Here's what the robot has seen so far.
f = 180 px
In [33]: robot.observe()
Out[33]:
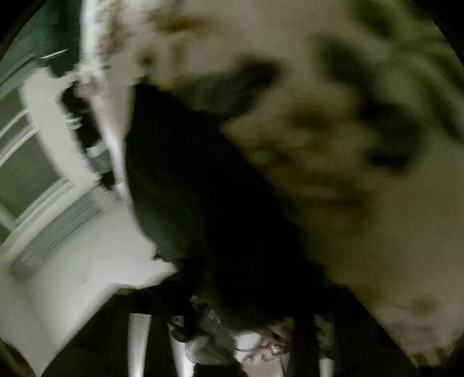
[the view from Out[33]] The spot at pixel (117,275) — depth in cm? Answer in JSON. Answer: {"result_cm": 142}
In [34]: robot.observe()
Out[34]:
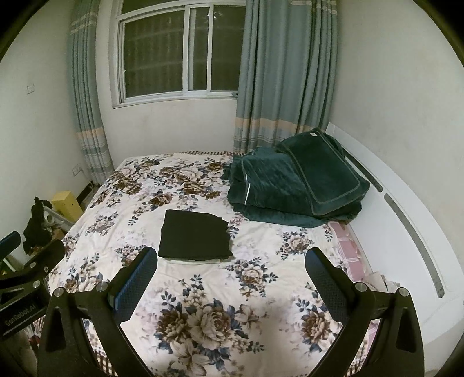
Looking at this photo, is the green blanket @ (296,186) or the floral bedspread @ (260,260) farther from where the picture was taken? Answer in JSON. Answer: {"result": "green blanket"}
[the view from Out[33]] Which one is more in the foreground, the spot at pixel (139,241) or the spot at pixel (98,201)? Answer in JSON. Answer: {"result": "spot at pixel (98,201)"}
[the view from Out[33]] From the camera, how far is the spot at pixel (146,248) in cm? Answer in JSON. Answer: {"result_cm": 166}
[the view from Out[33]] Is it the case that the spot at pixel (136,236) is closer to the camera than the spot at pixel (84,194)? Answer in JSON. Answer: {"result": false}
